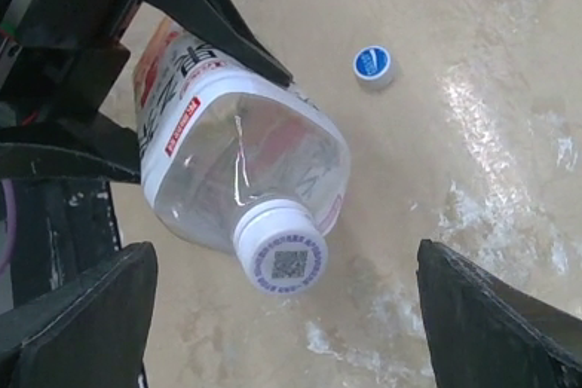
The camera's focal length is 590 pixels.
Operator: If the ratio of the length of the cap at (279,243) to the length of the bottle at (245,167) were reported as less than 1, would that be an error?
Robot: No.
Operator: If a gripper carried one of them right in front of its camera, which would leave less of the scene visible, the cap at (279,243) or the bottle at (245,167)?
Robot: The bottle.
